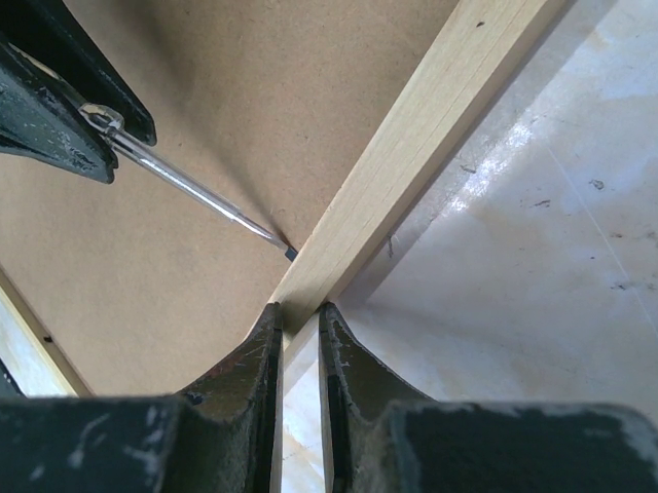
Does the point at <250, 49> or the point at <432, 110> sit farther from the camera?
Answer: point at <250, 49>
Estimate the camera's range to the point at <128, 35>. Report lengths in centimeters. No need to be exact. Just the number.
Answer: 16
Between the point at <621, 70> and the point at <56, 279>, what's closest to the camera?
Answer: point at <621, 70>
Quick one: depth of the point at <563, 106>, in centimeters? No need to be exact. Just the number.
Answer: 10
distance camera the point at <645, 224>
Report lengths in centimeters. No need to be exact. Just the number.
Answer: 10
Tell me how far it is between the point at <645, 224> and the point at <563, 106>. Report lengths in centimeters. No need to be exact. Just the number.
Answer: 3
